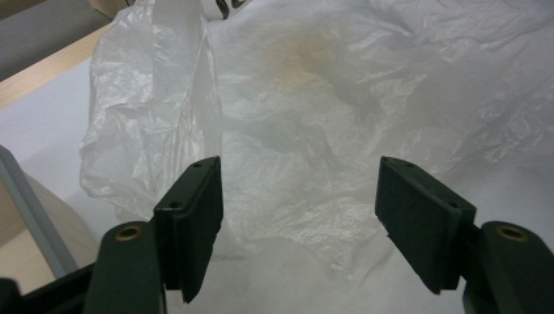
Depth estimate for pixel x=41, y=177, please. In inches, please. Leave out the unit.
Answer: 10.2
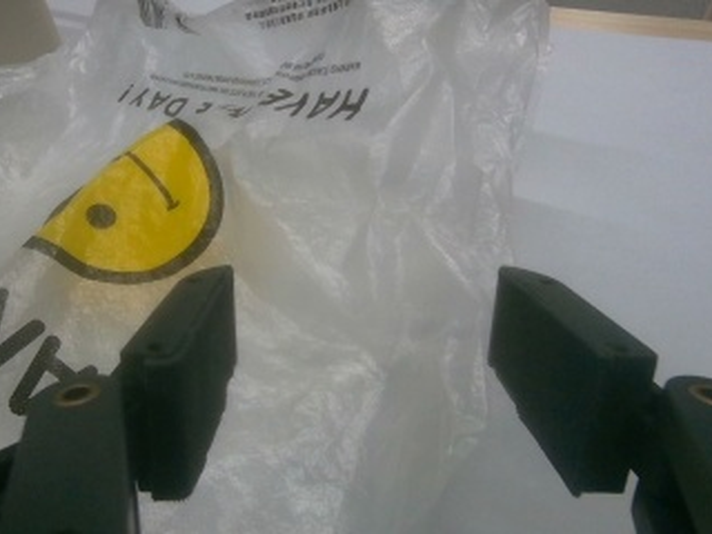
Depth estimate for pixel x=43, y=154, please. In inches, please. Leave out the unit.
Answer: 11.3
